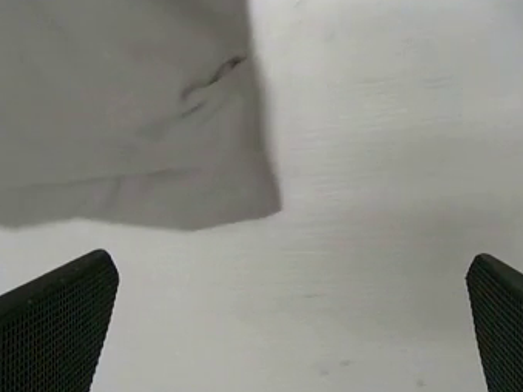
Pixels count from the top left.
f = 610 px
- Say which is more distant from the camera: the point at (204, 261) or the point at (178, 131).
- the point at (204, 261)
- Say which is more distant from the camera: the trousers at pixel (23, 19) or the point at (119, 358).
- the point at (119, 358)
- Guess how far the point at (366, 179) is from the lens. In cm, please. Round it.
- 35 cm
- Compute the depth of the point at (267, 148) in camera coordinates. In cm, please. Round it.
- 36 cm
